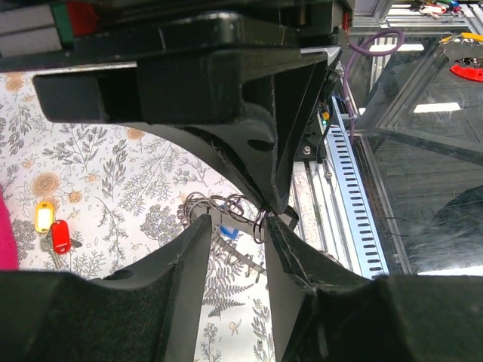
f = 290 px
finger-to-yellow tag at x=44, y=210 gap - 397 millimeters
the red tag at x=61, y=239 from gripper fingertips - 361 millimeters
